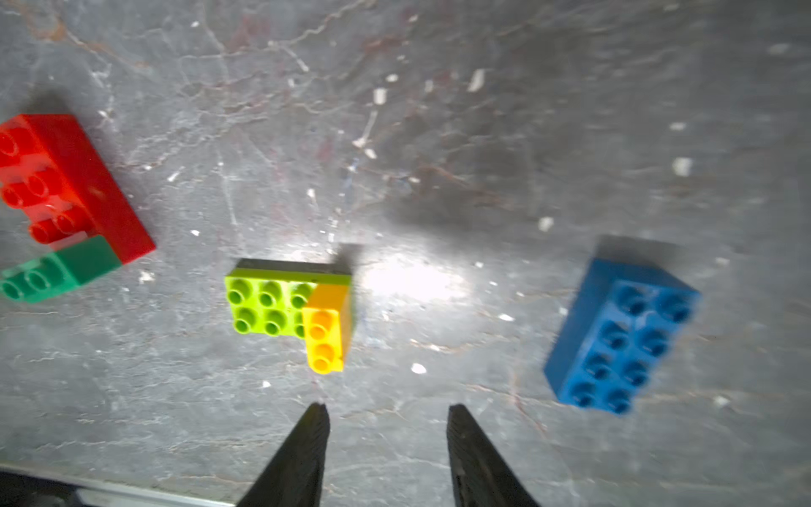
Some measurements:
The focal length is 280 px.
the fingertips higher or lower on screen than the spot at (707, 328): lower
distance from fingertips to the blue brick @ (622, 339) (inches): 4
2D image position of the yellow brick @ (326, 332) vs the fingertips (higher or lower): higher
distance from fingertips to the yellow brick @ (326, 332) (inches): 2
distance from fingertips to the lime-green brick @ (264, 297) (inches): 3
